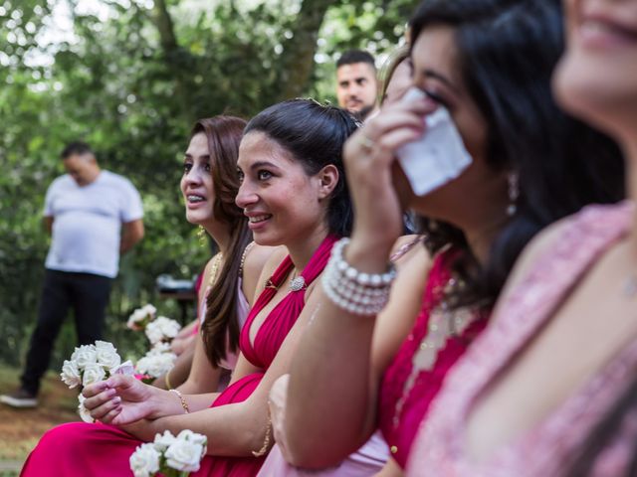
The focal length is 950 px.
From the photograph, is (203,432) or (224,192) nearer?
(203,432)

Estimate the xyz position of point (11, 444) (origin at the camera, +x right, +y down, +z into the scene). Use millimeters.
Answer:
(-2315, 1557, 7156)

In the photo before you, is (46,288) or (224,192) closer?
(224,192)

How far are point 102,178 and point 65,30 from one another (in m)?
2.15

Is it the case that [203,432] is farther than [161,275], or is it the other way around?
[161,275]

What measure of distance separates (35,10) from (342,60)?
3783 mm

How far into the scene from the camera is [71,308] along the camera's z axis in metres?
9.71

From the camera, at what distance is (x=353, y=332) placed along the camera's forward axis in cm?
174

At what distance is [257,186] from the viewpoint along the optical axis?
3.29 metres

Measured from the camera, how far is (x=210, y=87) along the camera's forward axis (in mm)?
8602

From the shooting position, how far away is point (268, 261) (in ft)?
11.9

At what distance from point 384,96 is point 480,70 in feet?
4.01

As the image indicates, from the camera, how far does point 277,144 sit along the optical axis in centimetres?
327

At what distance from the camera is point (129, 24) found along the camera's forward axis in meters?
9.20

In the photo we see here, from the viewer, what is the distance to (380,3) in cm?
873

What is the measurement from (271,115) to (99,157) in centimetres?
677

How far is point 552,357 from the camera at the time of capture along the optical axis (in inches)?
45.7

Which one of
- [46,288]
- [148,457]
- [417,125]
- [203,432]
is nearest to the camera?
[417,125]

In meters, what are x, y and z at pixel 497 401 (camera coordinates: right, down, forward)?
(0.22, 0.20, 1.18)

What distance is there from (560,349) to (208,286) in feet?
9.96

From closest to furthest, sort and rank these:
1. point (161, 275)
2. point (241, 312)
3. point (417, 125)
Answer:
point (417, 125), point (241, 312), point (161, 275)

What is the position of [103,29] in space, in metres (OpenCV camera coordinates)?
(-2.39, -2.33, 10.54)

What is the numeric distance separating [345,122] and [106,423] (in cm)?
131
